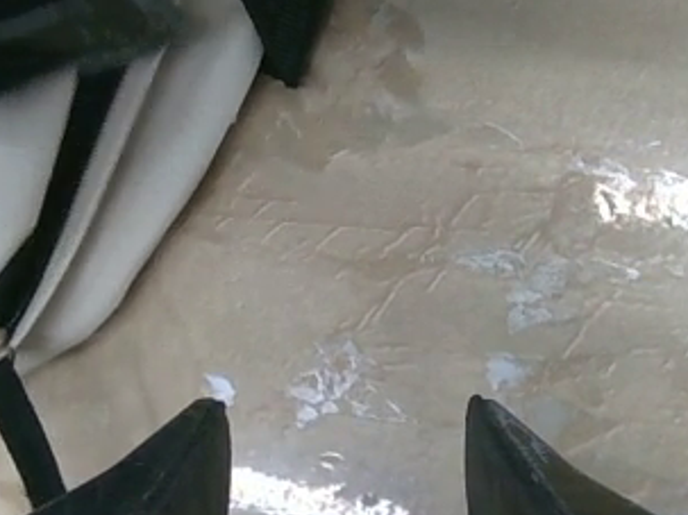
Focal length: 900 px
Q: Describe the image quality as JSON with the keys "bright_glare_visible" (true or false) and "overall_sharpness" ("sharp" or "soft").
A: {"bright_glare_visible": true, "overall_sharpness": "soft"}
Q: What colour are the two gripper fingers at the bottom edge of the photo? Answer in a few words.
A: Black or dark grey
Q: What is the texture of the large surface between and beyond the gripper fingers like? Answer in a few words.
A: Wrinkled, with shiny, flaky-looking patches
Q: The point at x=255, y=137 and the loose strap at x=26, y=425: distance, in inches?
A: 3.7
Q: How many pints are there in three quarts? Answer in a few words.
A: Six pints
